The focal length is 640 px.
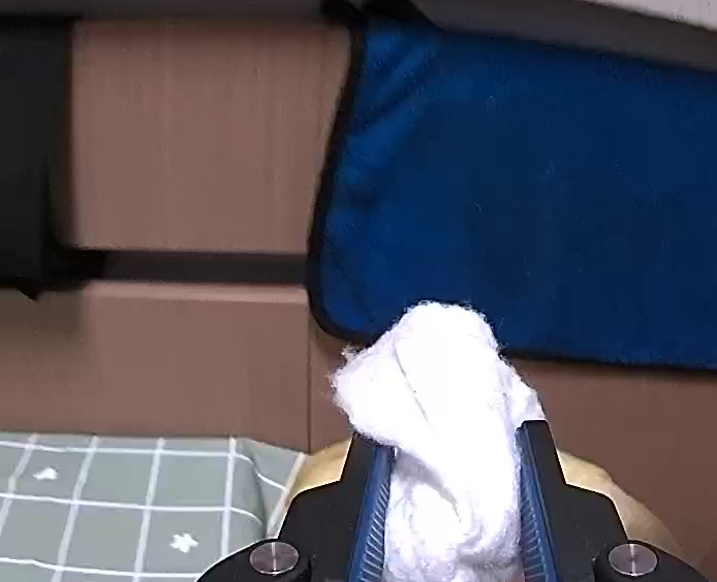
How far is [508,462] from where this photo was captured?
0.103 m

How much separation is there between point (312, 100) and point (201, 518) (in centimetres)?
24.1

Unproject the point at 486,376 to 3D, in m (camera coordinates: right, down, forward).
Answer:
(0.023, 0.016, 0.115)

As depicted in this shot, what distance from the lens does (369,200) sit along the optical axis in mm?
331

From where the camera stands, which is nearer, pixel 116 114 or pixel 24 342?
pixel 116 114

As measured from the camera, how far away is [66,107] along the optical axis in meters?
0.304

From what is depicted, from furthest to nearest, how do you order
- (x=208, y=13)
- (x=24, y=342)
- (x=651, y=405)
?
1. (x=651, y=405)
2. (x=24, y=342)
3. (x=208, y=13)

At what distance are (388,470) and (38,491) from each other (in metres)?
0.334

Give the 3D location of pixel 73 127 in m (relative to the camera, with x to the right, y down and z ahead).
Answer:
(-0.155, -0.085, 0.310)

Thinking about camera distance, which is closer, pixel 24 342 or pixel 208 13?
pixel 208 13

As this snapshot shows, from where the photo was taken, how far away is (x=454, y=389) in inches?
4.38

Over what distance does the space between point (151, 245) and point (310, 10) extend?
0.154m

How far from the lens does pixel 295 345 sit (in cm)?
38.4

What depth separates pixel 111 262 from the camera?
1.176ft

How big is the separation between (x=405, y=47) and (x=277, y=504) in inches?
10.97

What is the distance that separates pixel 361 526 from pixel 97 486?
0.331 metres

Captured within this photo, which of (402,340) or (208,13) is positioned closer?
(402,340)

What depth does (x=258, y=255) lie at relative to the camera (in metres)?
0.360

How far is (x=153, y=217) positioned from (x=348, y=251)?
0.110 meters

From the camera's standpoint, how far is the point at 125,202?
333 mm

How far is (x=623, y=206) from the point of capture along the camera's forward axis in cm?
34.8

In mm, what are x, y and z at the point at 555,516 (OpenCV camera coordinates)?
(27, 33, 84)

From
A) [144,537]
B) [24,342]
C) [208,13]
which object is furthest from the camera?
[24,342]
